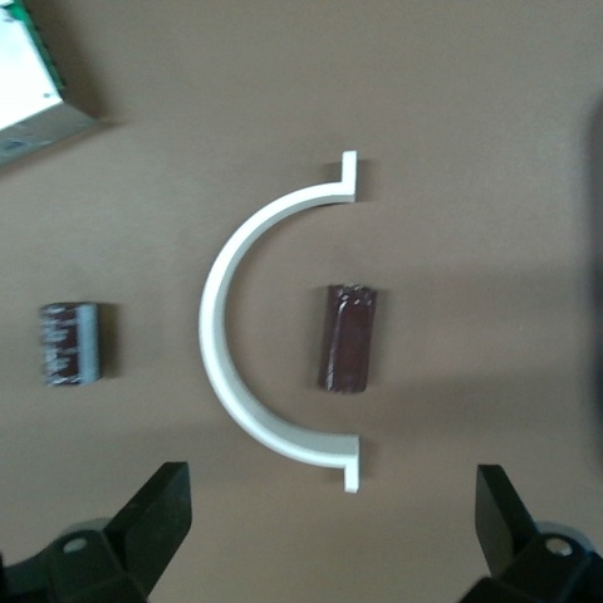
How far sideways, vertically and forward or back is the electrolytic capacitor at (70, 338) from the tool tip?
16 cm left, 3 cm up and 11 cm forward
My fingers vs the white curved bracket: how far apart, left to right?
2 cm left
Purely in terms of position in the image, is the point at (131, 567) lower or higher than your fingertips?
lower
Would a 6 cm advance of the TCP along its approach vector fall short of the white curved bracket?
yep
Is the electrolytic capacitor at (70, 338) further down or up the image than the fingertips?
up
